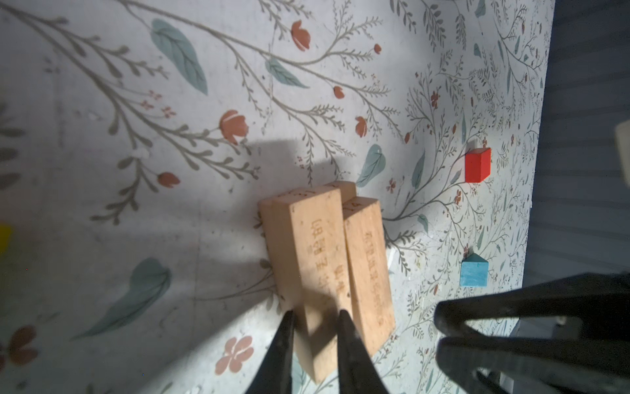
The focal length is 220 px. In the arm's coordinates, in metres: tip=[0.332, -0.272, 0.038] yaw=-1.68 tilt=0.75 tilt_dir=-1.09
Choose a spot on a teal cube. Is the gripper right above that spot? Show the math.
Teal cube: at (473, 276)
Where the gripper would land: (313, 325)
Offset right in the image ≈ 0.253 m
Offset up in the image ≈ -0.051 m, ignoring height (the point only appears above the landing spot because of the viewpoint)
Image right, in the arm's axes = (cos(yaw), sin(yaw)) = (cos(-1.68), sin(-1.68)) = (-0.109, -0.994)
Image up, in the arm's axes = (-sin(yaw), cos(yaw)) = (0.994, -0.109)
Move = offset right × image right + offset up × image up = 0.253 × (-0.109, -0.994) + (-0.051) × (0.994, -0.109) = (-0.078, -0.246) m
New position = tip + move = (0.332, -0.272) + (-0.078, -0.246) = (0.254, -0.518) m
Distance to move = √((-0.078)² + (-0.246)²) = 0.258 m
Lined up (within 0.02 m)? 0.258 ≥ 0.02, so no
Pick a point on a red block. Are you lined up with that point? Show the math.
Red block: at (477, 158)
Where the gripper would land: (313, 325)
Offset right in the image ≈ 0.225 m
Offset up in the image ≈ 0.079 m
Image right, in the arm's axes = (cos(yaw), sin(yaw)) = (cos(-1.68), sin(-1.68)) = (-0.109, -0.994)
Image up, in the arm's axes = (-sin(yaw), cos(yaw)) = (0.994, -0.109)
Move = offset right × image right + offset up × image up = 0.225 × (-0.109, -0.994) + 0.079 × (0.994, -0.109) = (0.054, -0.232) m
New position = tip + move = (0.332, -0.272) + (0.054, -0.232) = (0.386, -0.504) m
Distance to move = √(0.054² + (-0.232)²) = 0.238 m
Lined up (within 0.02 m)? 0.238 ≥ 0.02, so no
